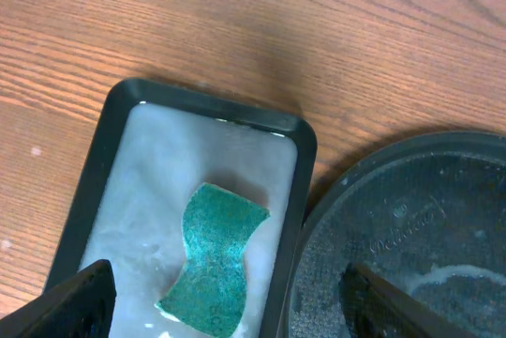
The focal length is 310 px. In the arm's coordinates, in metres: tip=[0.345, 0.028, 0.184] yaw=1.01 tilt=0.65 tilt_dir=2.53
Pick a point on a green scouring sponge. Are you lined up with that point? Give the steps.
Green scouring sponge: at (203, 300)
Where the gripper would land if lowered vertically: (219, 247)
Error right in the image ≈ -0.012 m
Error up in the image ≈ -0.043 m
Image right, in the arm's axes = (cos(yaw), sin(yaw)) = (cos(1.01), sin(1.01)) = (0.532, 0.847)
Image up, in the arm's axes = (-sin(yaw), cos(yaw)) = (-0.847, 0.532)
Move = error right · image right + error up · image up = -0.012 · (0.532, 0.847) + (-0.043) · (-0.847, 0.532) = (0.030, -0.033) m
Goal = tip + move = (0.345, 0.028) + (0.030, -0.033) = (0.375, -0.005) m
Length of the move = √(0.030² + (-0.033)²) = 0.045 m
Lined up (within 0.02 m)? 0.045 ≥ 0.02, so no
